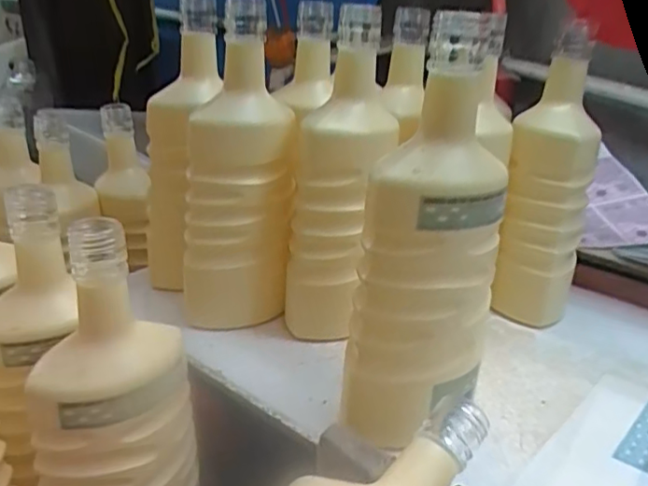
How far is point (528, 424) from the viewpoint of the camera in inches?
16.03

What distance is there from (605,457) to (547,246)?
0.557 ft

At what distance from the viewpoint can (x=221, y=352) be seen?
0.473 meters

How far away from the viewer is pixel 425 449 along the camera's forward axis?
1.043 ft

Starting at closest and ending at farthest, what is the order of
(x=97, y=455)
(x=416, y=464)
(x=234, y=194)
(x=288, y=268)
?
1. (x=416, y=464)
2. (x=97, y=455)
3. (x=234, y=194)
4. (x=288, y=268)

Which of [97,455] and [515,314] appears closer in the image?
[97,455]

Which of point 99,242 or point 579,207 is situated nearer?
point 99,242

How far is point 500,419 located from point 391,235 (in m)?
0.169

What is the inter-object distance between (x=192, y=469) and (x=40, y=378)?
0.128m

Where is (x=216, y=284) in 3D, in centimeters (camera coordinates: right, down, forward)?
(-8.7, 3.4, 48.4)

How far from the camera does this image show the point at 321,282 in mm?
468

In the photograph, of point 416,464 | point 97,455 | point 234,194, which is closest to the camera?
point 416,464

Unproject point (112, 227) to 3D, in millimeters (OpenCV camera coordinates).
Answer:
(-117, -9, 334)

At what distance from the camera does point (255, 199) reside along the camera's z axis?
1.483ft

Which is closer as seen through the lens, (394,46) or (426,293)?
(426,293)

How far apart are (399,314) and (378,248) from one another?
0.040 meters

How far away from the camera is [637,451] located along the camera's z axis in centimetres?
38.6

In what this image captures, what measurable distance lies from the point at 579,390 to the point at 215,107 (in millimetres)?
340

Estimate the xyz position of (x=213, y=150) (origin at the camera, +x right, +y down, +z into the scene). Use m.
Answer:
(-0.085, -0.071, 0.461)

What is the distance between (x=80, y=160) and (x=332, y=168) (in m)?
0.459

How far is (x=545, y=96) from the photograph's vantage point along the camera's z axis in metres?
0.505

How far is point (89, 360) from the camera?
0.349 meters

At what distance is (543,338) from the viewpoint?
20.36 inches
